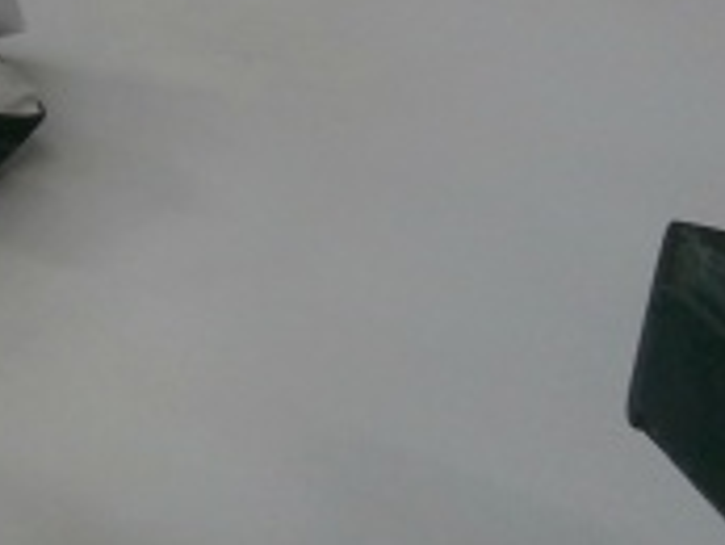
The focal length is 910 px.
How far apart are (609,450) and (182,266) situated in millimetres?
110

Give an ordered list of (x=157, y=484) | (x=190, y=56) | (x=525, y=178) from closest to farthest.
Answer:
(x=157, y=484) → (x=525, y=178) → (x=190, y=56)

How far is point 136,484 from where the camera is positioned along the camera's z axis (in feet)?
0.630

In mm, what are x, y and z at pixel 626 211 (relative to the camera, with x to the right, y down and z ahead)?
(69, -17, 269)

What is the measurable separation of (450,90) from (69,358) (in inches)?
6.30

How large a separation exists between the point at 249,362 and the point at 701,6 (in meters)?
0.234

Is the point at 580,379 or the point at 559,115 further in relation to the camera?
the point at 559,115

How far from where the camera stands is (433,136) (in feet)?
0.958

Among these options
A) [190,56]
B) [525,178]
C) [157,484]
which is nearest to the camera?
[157,484]

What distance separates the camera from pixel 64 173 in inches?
10.57

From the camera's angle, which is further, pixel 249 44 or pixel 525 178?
pixel 249 44

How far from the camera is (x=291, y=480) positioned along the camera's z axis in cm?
19.6

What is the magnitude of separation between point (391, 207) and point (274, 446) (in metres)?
0.088

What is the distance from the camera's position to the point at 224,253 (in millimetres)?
247

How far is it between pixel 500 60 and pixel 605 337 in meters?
0.128

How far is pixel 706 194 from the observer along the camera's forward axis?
27.5 centimetres

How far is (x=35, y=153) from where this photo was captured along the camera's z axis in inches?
10.83

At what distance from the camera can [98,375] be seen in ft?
0.697

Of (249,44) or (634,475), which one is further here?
(249,44)

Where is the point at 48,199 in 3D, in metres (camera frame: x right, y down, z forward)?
(-0.093, -0.022, 0.259)

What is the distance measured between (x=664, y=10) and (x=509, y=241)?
0.482 ft

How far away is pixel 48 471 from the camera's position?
0.191m

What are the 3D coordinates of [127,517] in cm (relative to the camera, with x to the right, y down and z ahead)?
(-4.9, 5.1, 18.6)
